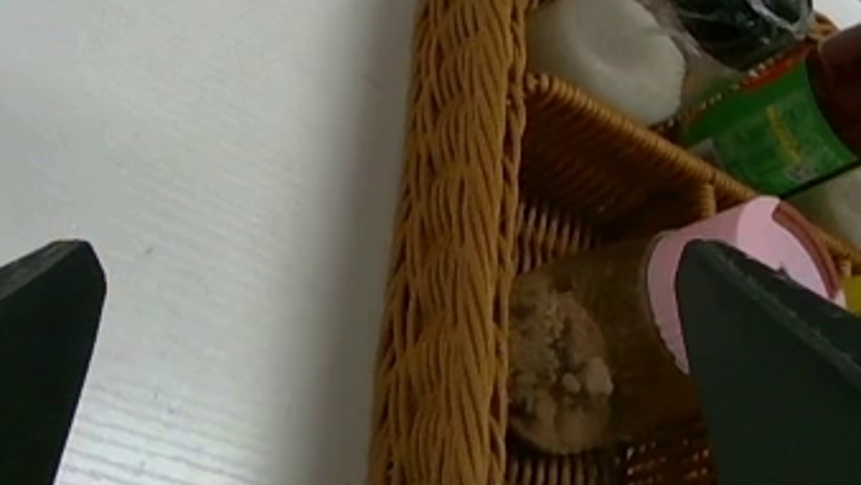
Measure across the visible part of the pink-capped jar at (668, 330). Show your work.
Real size ≈ 5.4 cm
Edges: (641, 240), (694, 415)
Apparent size = √((694 − 641)² + (415 − 240)²) = 183 px
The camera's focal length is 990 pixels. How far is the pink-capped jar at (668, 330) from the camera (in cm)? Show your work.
Distance = focal length × real size / apparent size = 990 × 5.4 / 183 = 29.2 cm
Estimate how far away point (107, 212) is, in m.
0.287
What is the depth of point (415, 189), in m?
0.340
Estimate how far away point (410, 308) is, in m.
0.312
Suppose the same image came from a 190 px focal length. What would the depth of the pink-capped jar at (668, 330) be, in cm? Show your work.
Distance = focal length × real size / apparent size = 190 × 5.4 / 183 = 5.6 cm
